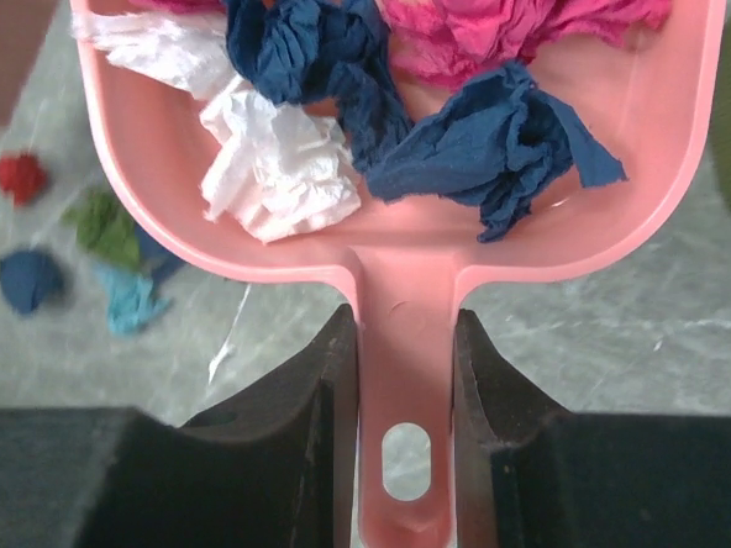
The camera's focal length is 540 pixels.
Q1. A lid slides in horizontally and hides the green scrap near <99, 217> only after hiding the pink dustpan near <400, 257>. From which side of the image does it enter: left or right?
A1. right

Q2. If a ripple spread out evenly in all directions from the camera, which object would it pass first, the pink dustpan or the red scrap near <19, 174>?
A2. the pink dustpan

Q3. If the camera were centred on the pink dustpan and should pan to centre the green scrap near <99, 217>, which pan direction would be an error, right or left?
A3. right

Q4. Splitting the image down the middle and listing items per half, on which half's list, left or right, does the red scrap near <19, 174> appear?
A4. left

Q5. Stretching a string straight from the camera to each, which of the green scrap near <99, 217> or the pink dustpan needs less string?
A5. the pink dustpan

